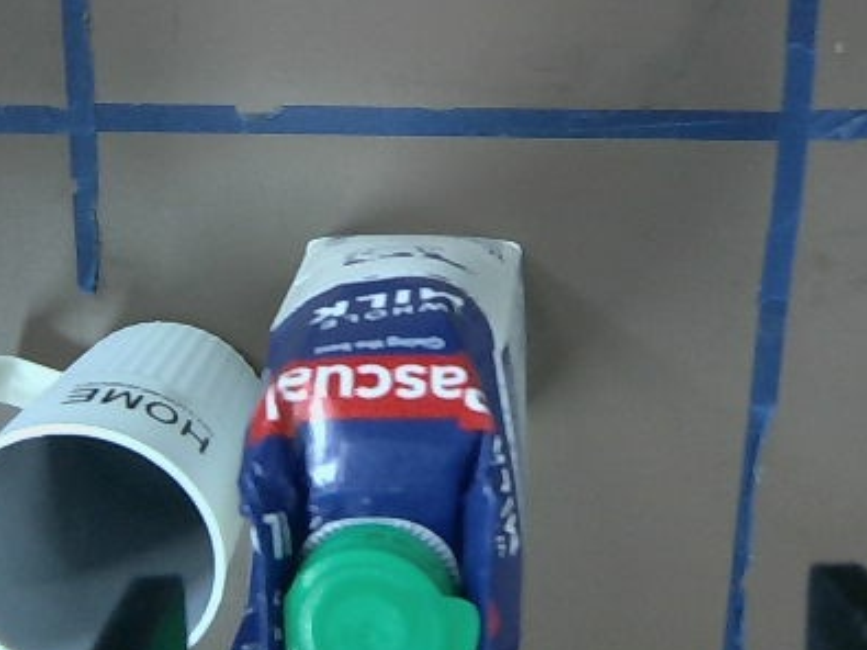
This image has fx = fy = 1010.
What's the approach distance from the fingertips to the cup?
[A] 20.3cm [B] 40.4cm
A
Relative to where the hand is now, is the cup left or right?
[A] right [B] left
B
